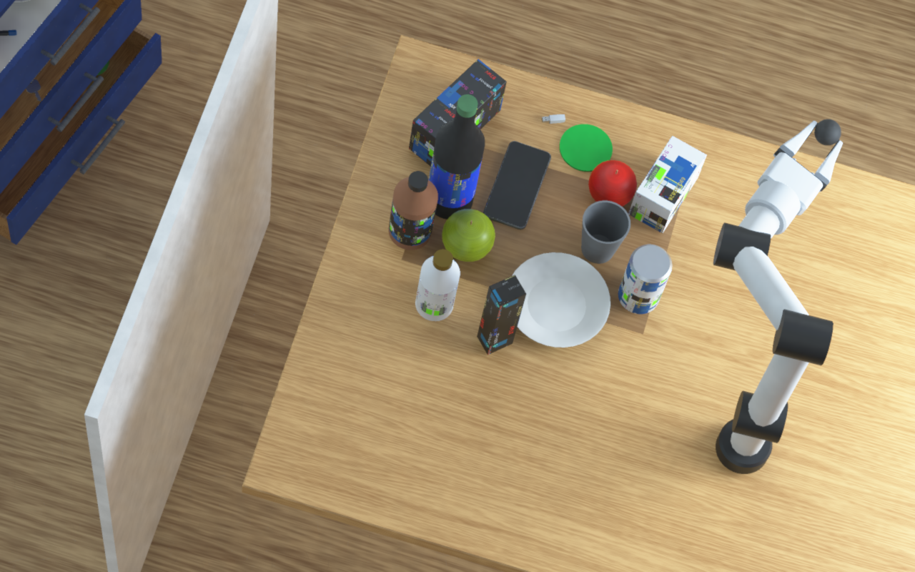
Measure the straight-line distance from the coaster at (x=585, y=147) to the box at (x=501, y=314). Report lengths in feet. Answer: about 1.4 feet
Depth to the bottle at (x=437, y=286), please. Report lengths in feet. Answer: about 11.1 feet
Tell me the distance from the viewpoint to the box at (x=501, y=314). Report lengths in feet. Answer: about 10.9 feet
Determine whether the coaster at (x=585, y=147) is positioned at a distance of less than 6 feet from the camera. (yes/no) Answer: no
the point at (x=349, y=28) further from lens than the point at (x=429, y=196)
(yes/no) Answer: yes
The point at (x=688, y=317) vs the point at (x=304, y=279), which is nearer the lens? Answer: the point at (x=688, y=317)
